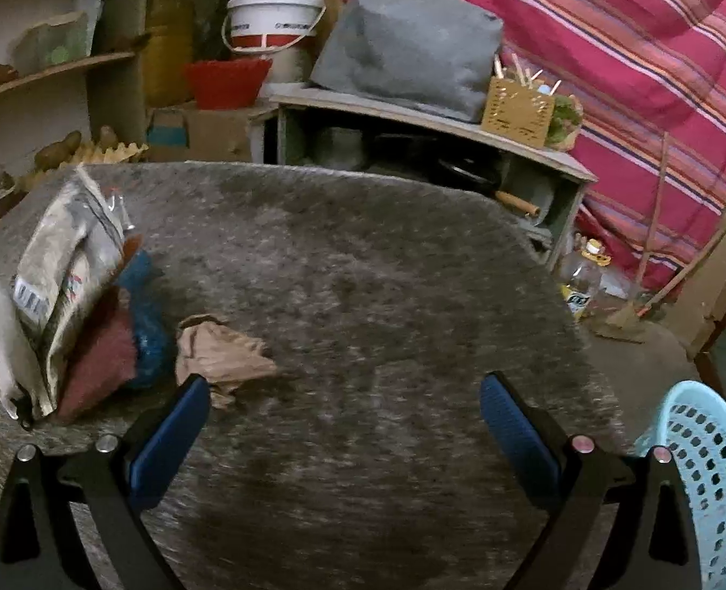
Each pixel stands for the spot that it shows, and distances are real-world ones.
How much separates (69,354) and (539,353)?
0.955 feet

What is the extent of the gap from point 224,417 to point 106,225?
114 millimetres

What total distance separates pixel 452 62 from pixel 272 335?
72.1cm

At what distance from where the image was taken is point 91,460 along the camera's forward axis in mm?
51

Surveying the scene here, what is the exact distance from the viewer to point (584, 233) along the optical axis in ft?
3.438

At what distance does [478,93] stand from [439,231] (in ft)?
1.740

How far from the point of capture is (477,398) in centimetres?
18.4

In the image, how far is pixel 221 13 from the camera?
2.242 ft

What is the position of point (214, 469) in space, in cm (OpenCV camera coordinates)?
(-7.0, 8.5, 13.2)

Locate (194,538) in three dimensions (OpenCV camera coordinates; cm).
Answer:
(-7.2, 10.9, 10.3)

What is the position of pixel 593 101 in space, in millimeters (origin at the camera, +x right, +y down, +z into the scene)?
(770, -611, 748)

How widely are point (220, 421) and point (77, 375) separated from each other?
8.0 cm

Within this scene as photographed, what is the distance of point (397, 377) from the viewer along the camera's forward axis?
0.631 feet

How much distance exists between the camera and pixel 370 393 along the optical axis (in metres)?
0.181

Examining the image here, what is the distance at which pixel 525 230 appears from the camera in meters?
0.740

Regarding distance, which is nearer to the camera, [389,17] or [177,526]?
[177,526]

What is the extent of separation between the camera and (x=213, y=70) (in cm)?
58.1

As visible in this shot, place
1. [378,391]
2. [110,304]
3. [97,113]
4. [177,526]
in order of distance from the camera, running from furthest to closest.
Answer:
[97,113] > [378,391] > [110,304] > [177,526]

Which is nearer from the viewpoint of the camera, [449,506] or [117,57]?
[449,506]

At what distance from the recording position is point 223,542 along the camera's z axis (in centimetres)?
10.5

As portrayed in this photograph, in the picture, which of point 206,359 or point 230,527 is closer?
point 230,527

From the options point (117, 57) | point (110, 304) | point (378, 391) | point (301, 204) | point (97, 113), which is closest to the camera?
point (110, 304)

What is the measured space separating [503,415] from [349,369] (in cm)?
11.3
